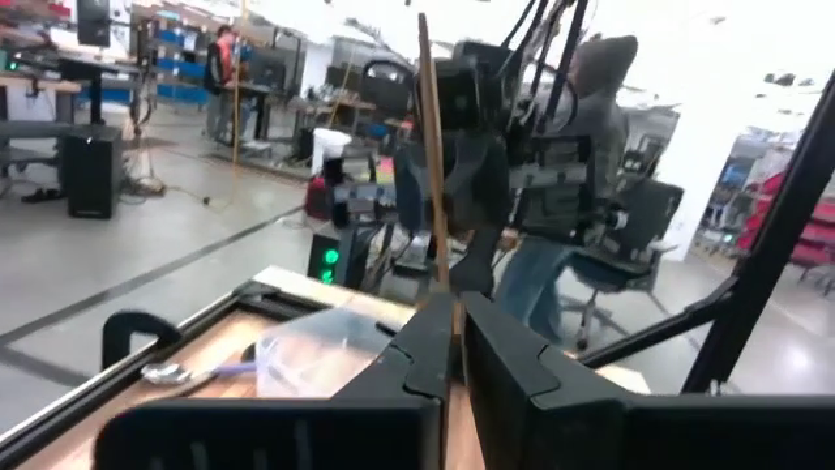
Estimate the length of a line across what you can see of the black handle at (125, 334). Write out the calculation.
True span ≈ 9.1 cm
Endpoints: (101, 343), (165, 321)
Span in the image = sqrt((165 - 101)^2 + (343 - 321)^2) = 68 px
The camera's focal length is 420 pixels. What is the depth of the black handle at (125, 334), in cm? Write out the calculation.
Depth = focal length * true span / span in the image = 420 * 9.1 / 68 = 56.2 cm
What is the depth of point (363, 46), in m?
4.950
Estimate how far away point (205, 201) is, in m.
3.895
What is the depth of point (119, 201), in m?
3.388
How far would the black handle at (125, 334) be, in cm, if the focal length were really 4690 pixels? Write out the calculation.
Depth = focal length * true span / span in the image = 4690 * 9.1 / 68 = 627.6 cm
